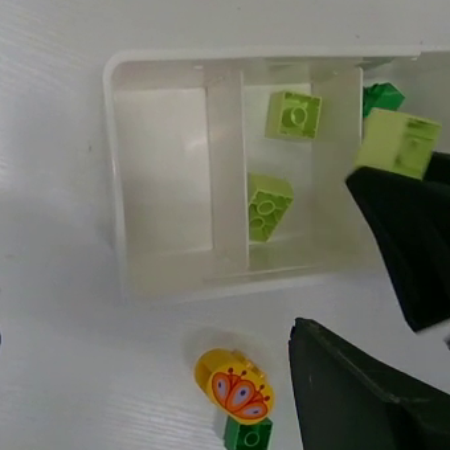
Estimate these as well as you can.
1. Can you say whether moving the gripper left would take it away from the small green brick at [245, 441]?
Yep.
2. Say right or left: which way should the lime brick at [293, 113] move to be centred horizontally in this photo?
Left.
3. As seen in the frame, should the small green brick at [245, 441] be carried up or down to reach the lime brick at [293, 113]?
Up.
